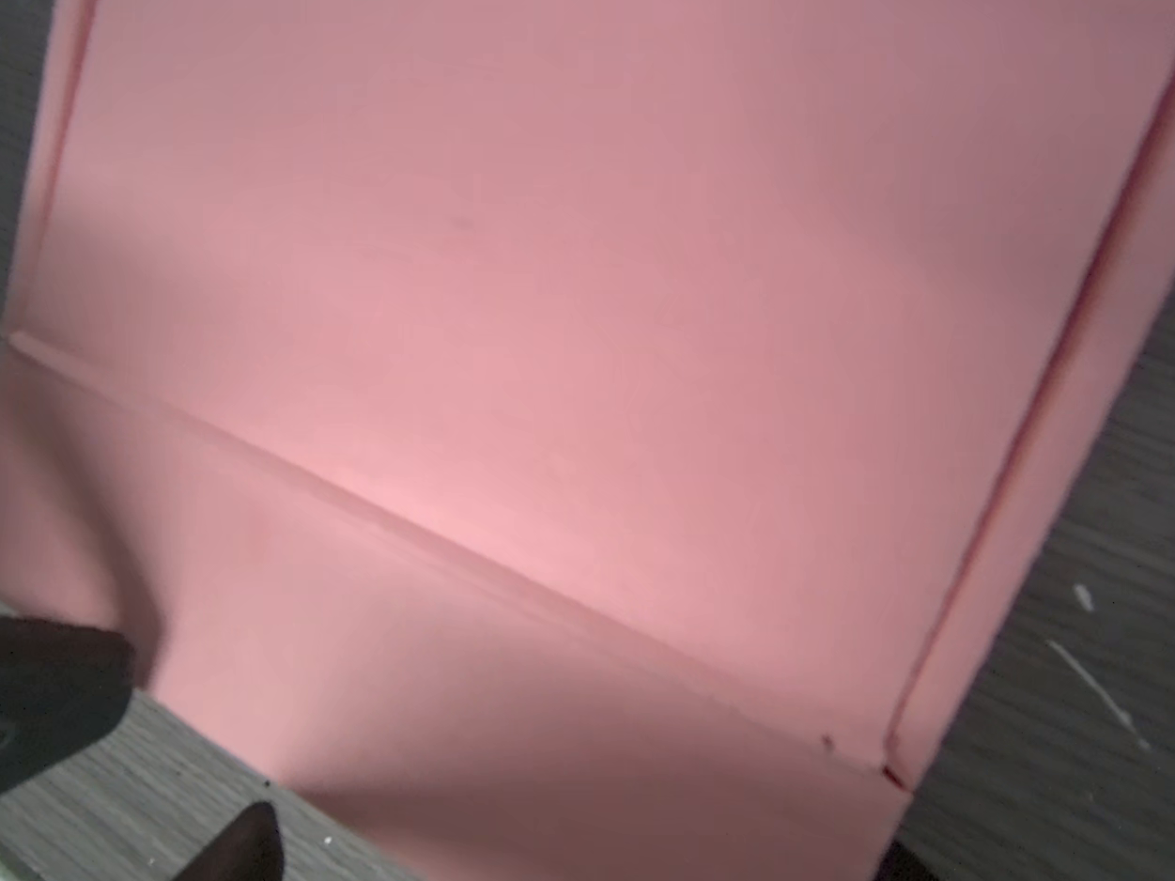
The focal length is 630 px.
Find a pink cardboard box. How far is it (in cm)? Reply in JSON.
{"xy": [596, 269], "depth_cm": 7.3}
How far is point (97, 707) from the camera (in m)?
0.089
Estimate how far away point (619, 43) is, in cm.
7.1
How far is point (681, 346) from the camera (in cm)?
7.1
